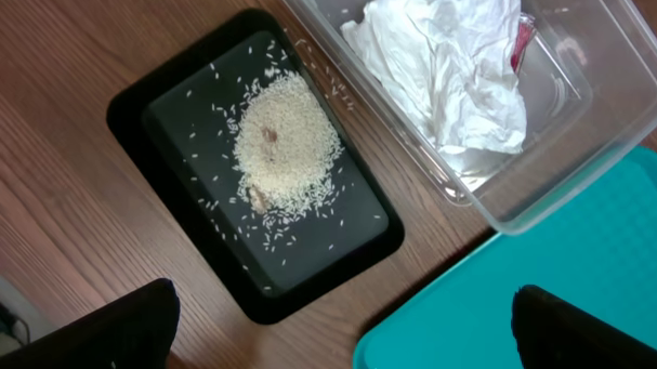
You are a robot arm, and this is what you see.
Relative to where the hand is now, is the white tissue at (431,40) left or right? right
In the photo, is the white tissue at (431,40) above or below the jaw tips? above
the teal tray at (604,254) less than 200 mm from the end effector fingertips no
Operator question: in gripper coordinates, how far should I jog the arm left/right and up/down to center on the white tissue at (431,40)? right: 7.7 cm, up: 4.2 cm
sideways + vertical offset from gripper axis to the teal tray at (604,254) right: 29.7 cm, down: 18.7 cm
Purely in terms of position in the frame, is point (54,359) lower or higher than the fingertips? lower
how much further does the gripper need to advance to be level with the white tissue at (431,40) 27.3 cm
